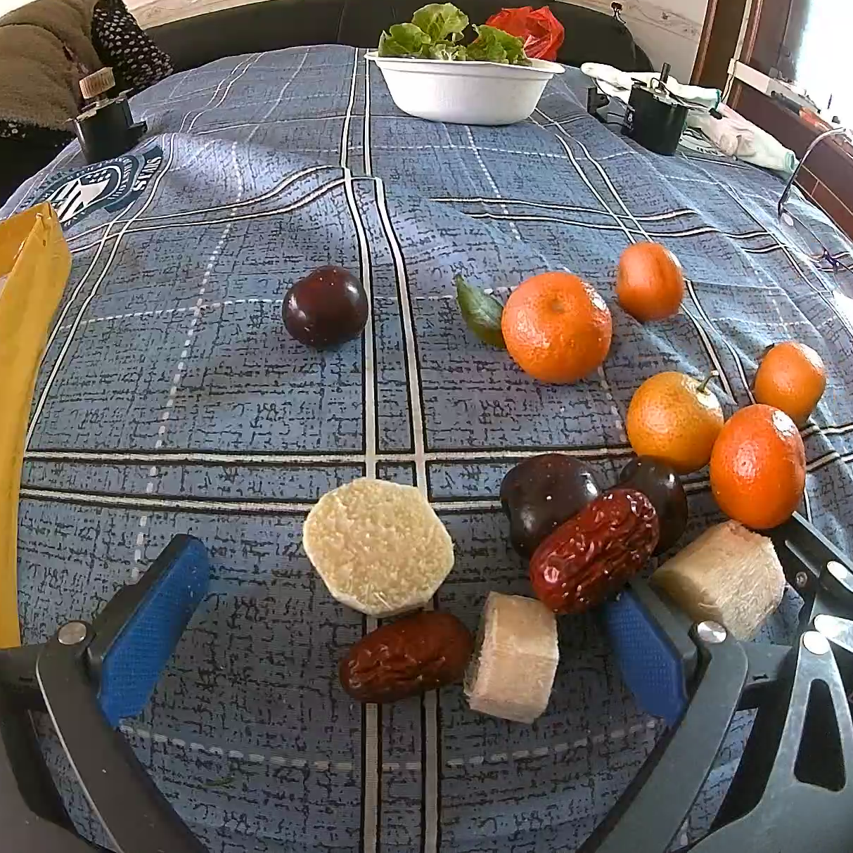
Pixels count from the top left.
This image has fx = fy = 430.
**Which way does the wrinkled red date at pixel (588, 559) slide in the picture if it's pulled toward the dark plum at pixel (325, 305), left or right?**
Left

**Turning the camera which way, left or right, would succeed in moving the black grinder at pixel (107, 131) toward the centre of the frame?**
Left

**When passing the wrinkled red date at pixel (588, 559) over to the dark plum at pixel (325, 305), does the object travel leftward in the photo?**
Yes

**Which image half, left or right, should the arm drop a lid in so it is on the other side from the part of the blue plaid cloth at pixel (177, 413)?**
Right

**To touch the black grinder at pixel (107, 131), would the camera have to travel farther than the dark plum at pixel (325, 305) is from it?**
Yes

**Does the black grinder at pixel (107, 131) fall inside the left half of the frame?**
Yes

